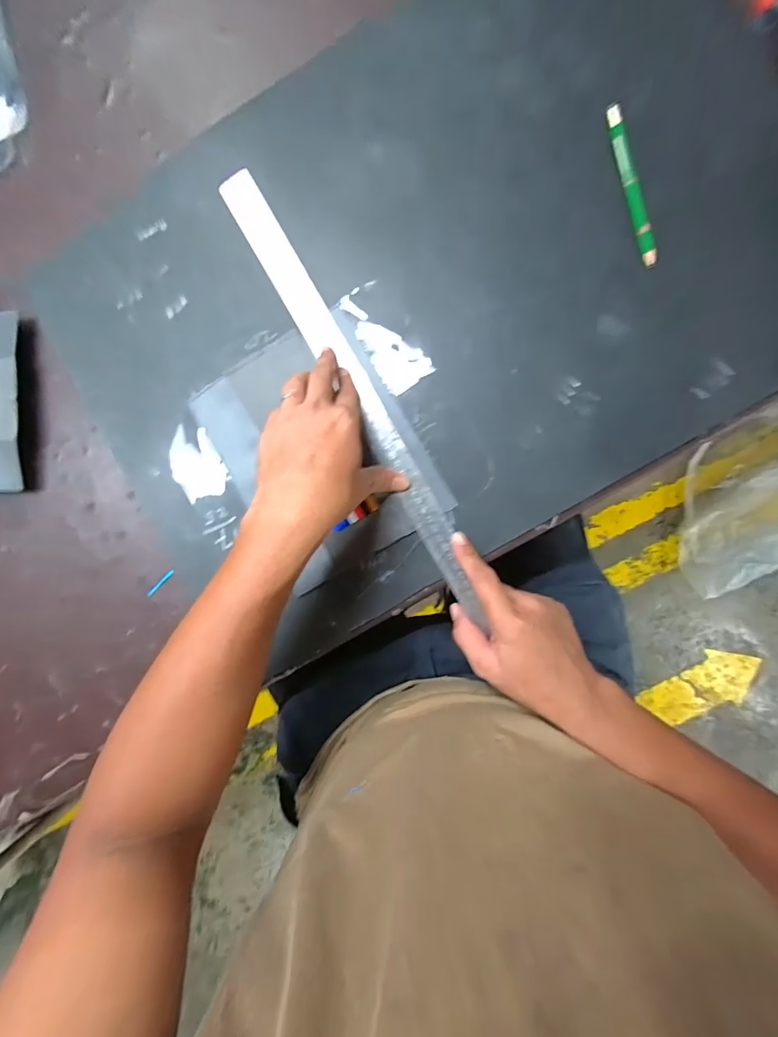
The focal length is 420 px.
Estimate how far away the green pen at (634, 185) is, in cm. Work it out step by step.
Edges: (609, 105), (651, 266)
Real span across the line of sight ≈ 14.2 cm
Span in the image = √((651 − 609)² + (266 − 105)²) = 166 px
Depth = focal length × real span / span in the image = 420 × 14.2 / 166 = 35.9 cm
